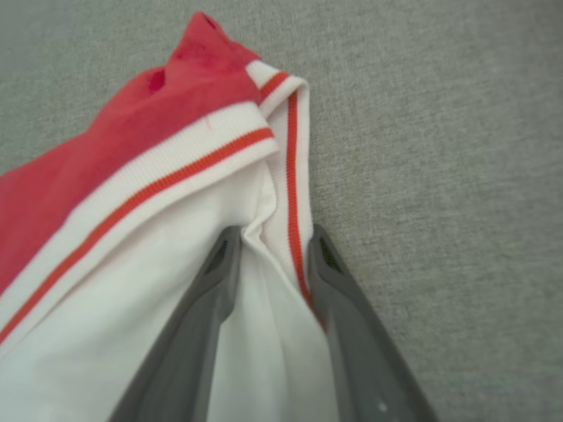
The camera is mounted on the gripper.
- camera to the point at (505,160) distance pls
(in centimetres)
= 9.0
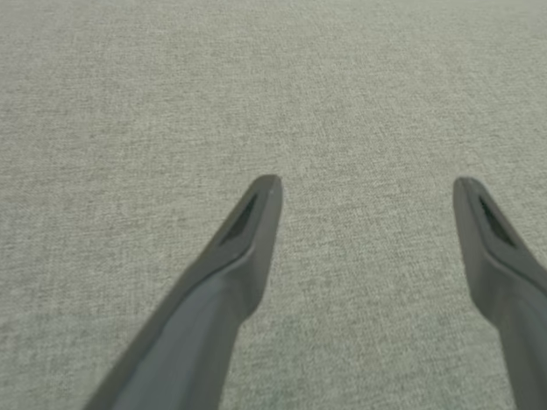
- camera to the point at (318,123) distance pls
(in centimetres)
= 20.3
